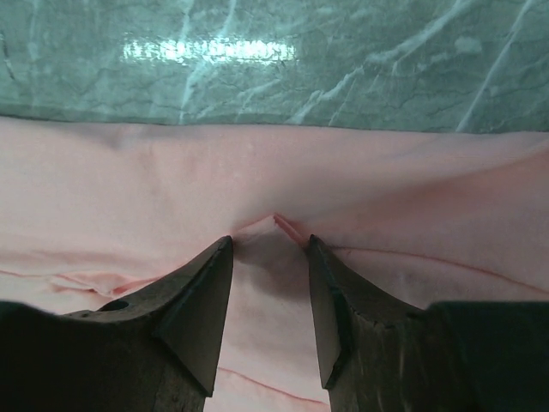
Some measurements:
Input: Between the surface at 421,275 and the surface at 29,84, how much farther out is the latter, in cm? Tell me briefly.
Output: 2.4 cm.
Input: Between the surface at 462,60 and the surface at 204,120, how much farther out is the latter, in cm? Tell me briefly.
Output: 2.8 cm.
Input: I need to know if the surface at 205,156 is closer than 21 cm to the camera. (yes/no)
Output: yes
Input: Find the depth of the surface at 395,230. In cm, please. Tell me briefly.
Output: I'd estimate 13.5 cm.
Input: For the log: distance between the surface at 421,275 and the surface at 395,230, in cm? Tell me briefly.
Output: Approximately 2.1 cm.
